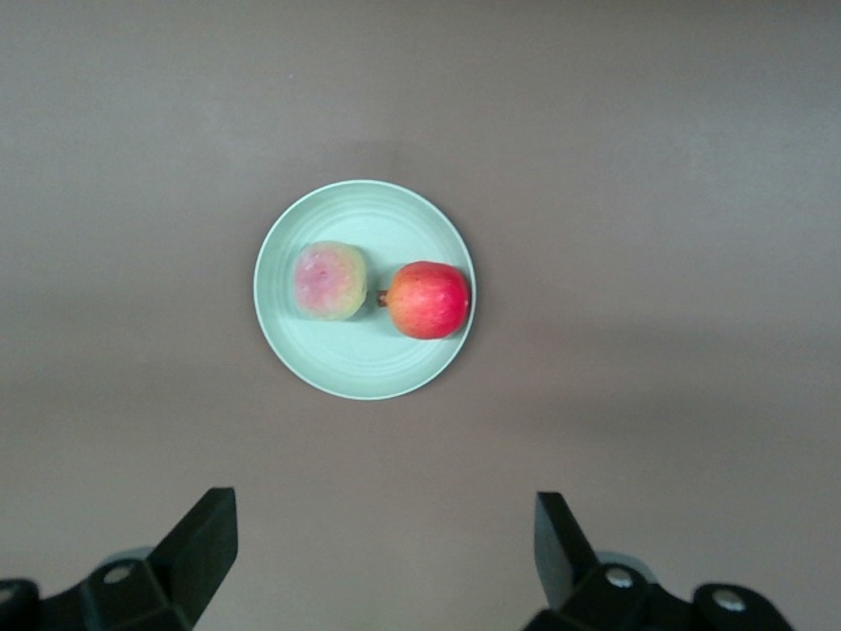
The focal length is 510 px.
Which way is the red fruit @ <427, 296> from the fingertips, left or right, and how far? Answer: Right by 1.7 cm.
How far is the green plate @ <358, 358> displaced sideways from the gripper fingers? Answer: Left by 5.6 cm.
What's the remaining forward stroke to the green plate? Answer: 38.6 cm.
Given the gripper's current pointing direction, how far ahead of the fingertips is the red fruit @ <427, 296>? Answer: 30.7 cm.
